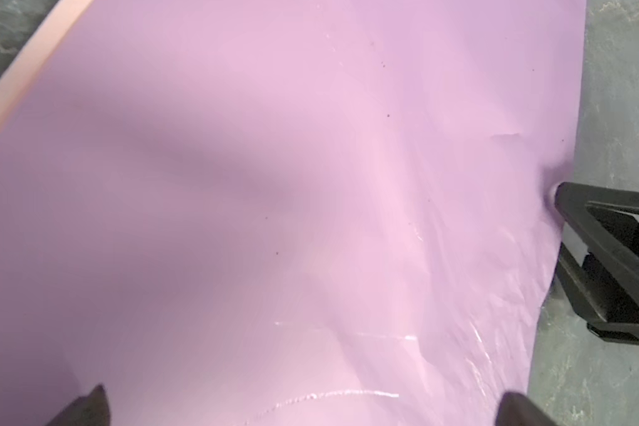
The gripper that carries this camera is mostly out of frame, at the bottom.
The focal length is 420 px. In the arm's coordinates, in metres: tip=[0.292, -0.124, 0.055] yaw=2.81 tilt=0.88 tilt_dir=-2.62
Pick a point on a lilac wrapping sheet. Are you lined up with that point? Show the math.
Lilac wrapping sheet: pixel (247, 227)
Going straight down, the gripper lands at: (198, 380)
Error right in the image ≈ 0.015 m
Error up in the image ≈ 0.043 m
Image right, in the arm's axes = (cos(yaw), sin(yaw)) = (cos(2.81), sin(2.81)) = (-0.946, 0.326)
Image up, in the arm's axes = (-sin(yaw), cos(yaw)) = (-0.326, -0.946)
Move = error right × image right + error up × image up = 0.015 × (-0.946, 0.326) + 0.043 × (-0.326, -0.946) = (-0.028, -0.036) m
Goal = tip + move = (0.292, -0.124) + (-0.028, -0.036) = (0.264, -0.160) m
Length of the move = √((-0.028)² + (-0.036)²) = 0.046 m
Lined up (within 0.02 m)? 0.046 ≥ 0.02, so no
